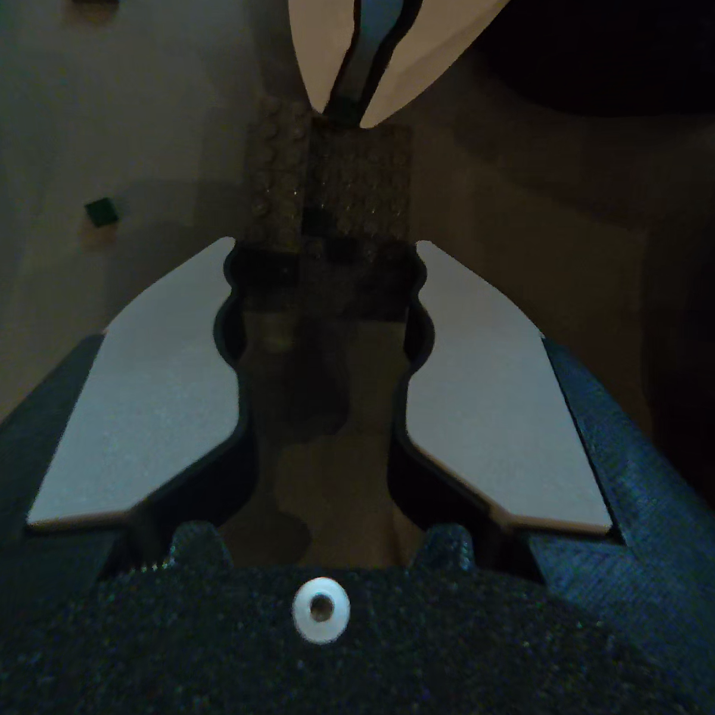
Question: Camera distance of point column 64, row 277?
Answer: About 5.7 inches from the camera.

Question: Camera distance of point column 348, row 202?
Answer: About 5.6 inches from the camera.

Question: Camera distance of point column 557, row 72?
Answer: About 7.4 inches from the camera.

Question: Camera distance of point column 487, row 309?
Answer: About 4.0 inches from the camera.

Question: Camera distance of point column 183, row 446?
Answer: About 2.8 inches from the camera.

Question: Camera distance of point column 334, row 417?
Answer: About 6.5 inches from the camera.

